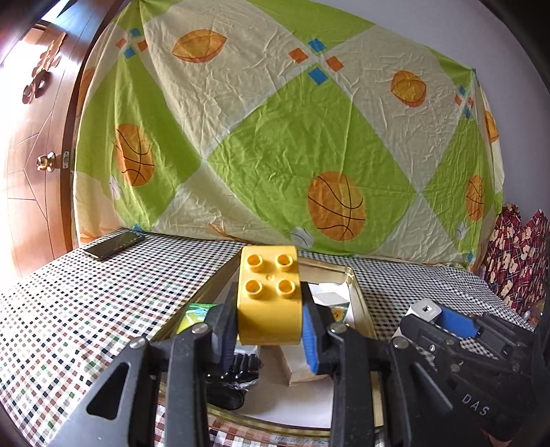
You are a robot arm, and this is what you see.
Q: What's the depth of the yellow toy brick in this frame in m? (Use unknown if it's out of view.)
A: Around 0.099 m
Q: I'm checking: point (311, 349) further than 0.03 m from the camera? True or false?
A: True
Q: What distance separates the dark phone from the camera in m? (Use unknown if it's out of view.)
A: Around 0.376 m
